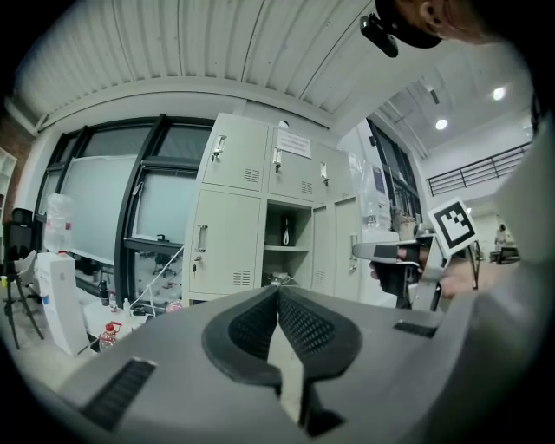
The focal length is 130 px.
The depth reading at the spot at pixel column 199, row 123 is 1.31 m.
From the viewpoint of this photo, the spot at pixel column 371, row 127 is 2.75 m away.
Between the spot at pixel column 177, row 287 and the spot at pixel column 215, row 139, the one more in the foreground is the spot at pixel column 215, row 139.
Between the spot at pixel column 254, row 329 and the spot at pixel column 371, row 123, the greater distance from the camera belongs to the spot at pixel column 371, row 123.
